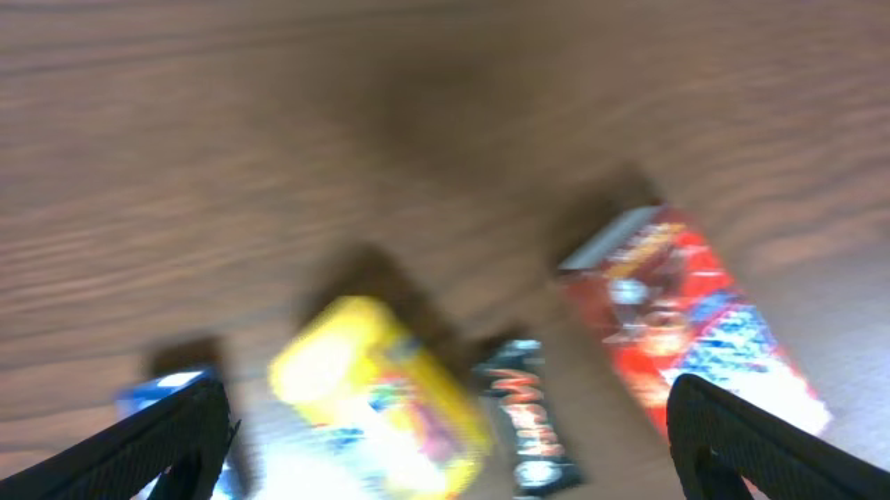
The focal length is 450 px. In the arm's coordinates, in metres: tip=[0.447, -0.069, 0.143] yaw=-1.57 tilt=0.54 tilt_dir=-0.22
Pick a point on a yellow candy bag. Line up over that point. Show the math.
Yellow candy bag: at (356, 374)
Where the gripper would land: (408, 347)
Gap right in the image ~ -0.023 m
Gap up in the image ~ -0.010 m
Image right, in the arm's axes = (cos(yaw), sin(yaw)) = (cos(-1.57), sin(-1.57)) = (0.001, -1.000)
Image up, in the arm's axes = (-sin(yaw), cos(yaw)) = (1.000, 0.001)
Move = gap right * image right + gap up * image up = -0.023 * (0.001, -1.000) + (-0.010) * (1.000, 0.001) = (-0.010, 0.023) m
Goal = tip + move = (0.447, -0.069) + (-0.010, 0.023) = (0.437, -0.046) m
Length of the move = sqrt((-0.010)**2 + 0.023**2) = 0.025 m
Lined up to begin with (within 0.02 m)? 0.025 >= 0.02, so no
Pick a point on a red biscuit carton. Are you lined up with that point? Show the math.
Red biscuit carton: at (675, 321)
Where the gripper would land: (408, 347)
Gap right in the image ~ 0.130 m
Gap up in the image ~ 0.012 m
Image right, in the arm's axes = (cos(yaw), sin(yaw)) = (cos(-1.57), sin(-1.57)) = (0.001, -1.000)
Image up, in the arm's axes = (-sin(yaw), cos(yaw)) = (1.000, 0.001)
Move = gap right * image right + gap up * image up = 0.130 * (0.001, -1.000) + 0.012 * (1.000, 0.001) = (0.012, -0.130) m
Goal = tip + move = (0.447, -0.069) + (0.012, -0.130) = (0.459, -0.199) m
Length of the move = sqrt(0.012**2 + (-0.130)**2) = 0.131 m
Lined up (within 0.02 m)? 0.131 >= 0.02, so no
